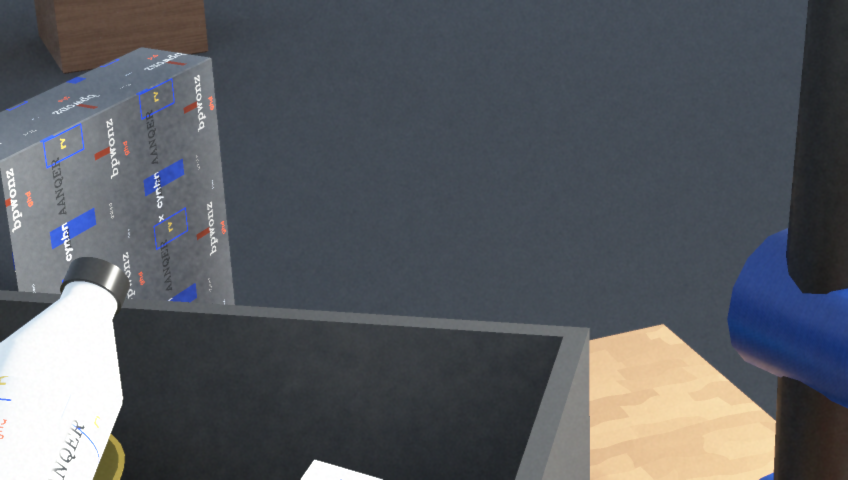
The spot at (x=516, y=246) is at a depth of 303 cm.
Measured in 3D, the distance from the spot at (x=546, y=474) to the spot at (x=292, y=269) is 223 cm.
From where the picture was taken, the spot at (x=546, y=474) is about 77 cm away.
The estimated distance from the spot at (x=598, y=359) to the spot at (x=394, y=357) is 44 cm.
The spot at (x=453, y=124) appears at a camera distance of 358 cm.
